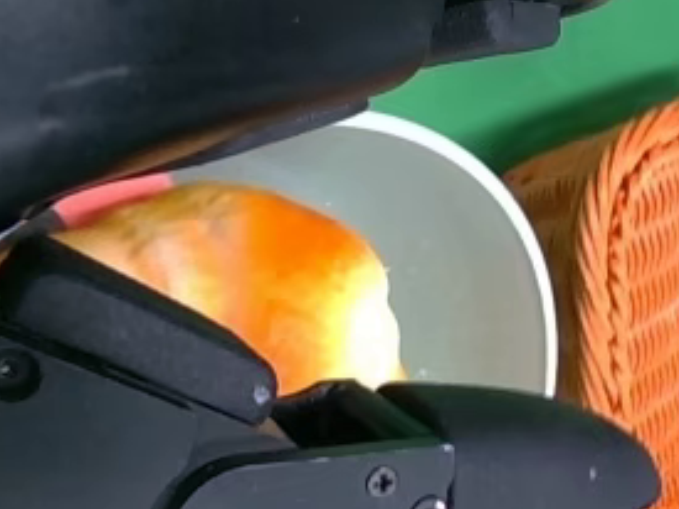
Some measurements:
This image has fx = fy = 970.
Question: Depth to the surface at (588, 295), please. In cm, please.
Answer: About 28.8 cm.

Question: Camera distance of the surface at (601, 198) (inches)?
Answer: About 11.1 in.

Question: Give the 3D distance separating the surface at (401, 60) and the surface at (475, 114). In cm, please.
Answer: About 26.7 cm.

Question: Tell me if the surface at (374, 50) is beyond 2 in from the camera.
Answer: Yes.

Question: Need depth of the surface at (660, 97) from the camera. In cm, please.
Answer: About 41.3 cm.

